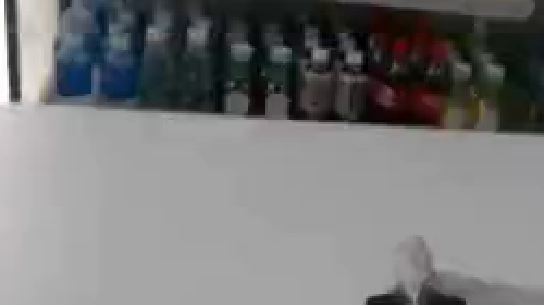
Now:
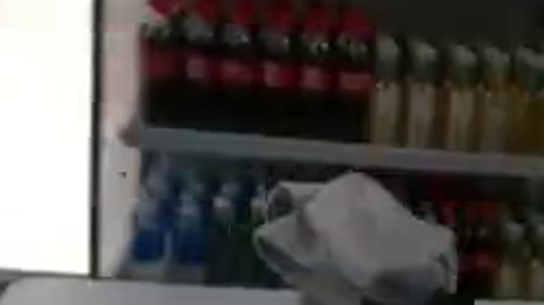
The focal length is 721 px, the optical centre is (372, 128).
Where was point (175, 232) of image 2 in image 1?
[103, 64]
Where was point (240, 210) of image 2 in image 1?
[174, 39]
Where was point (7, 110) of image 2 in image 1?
out of view
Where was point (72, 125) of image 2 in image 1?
out of view
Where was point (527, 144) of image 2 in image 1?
out of view
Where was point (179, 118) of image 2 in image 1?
out of view
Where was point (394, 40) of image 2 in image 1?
out of view
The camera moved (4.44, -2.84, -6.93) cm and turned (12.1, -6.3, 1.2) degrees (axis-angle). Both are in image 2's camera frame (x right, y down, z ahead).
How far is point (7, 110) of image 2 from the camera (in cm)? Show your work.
In image 1: out of view, so can't triangulate
Depth by eye: about 189.9 cm
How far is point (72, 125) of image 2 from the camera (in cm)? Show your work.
In image 1: out of view, so can't triangulate
Depth by eye: about 192.1 cm
